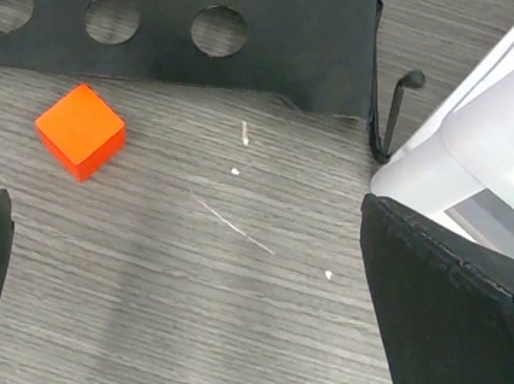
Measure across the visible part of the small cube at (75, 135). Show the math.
True span ~ 2.8 cm
Edge pixels: (55, 156), (107, 106)
Apparent span = sqrt((107 - 55)**2 + (156 - 106)**2) = 72 px
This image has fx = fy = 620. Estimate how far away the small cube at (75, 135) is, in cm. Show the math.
Depth = focal length * true span / apparent span = 620 * 2.8 / 72 = 24.1 cm
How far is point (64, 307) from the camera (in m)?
0.23
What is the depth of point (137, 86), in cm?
26.4
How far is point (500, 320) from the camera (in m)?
0.08
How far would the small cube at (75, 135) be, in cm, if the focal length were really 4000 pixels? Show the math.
Depth = focal length * true span / apparent span = 4000 * 2.8 / 72 = 155.6 cm
